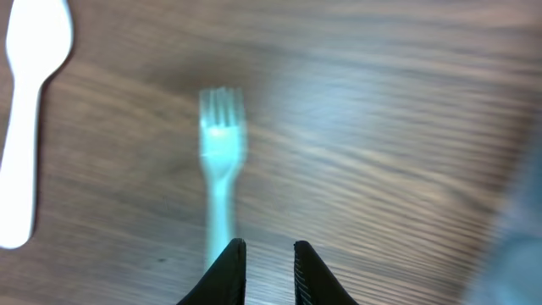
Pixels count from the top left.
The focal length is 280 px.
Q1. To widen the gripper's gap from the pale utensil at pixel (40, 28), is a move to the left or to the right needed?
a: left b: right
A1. b: right

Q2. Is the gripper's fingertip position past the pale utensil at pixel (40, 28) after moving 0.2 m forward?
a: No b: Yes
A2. b: Yes

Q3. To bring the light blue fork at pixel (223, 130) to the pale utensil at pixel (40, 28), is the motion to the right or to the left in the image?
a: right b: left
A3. b: left

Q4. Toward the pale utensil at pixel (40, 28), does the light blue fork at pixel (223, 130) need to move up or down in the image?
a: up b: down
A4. a: up

